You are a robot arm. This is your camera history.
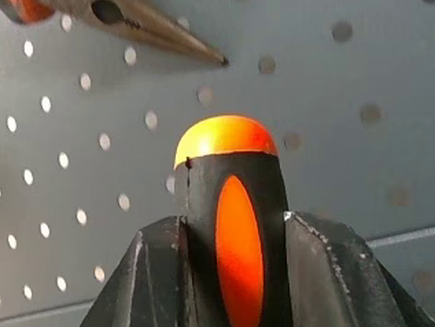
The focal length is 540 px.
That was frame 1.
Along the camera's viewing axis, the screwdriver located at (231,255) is 3.8 inches out.
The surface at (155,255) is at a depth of 3.2 inches.
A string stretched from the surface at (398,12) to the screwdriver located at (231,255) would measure 3.7 inches.
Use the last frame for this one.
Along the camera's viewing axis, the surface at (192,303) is 3.9 inches out.
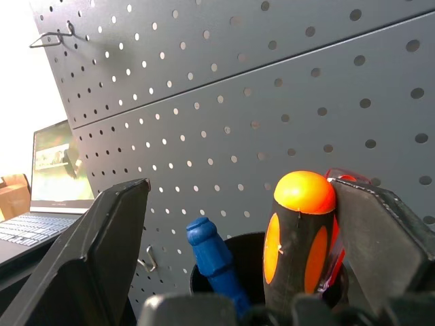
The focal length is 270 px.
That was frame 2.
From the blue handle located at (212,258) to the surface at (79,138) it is 12.3 inches.
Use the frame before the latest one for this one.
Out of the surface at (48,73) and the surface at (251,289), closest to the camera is the surface at (251,289).
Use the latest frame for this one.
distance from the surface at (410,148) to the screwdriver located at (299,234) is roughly 5.5 inches
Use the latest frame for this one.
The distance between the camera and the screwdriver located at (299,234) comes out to 3.9 inches.
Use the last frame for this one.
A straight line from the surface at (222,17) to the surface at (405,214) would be 8.2 inches long.
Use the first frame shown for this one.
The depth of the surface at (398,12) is 6.0 inches.
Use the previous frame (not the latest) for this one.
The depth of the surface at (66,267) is 9.3 inches.
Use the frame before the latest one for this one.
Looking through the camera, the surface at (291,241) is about 3.8 inches away.
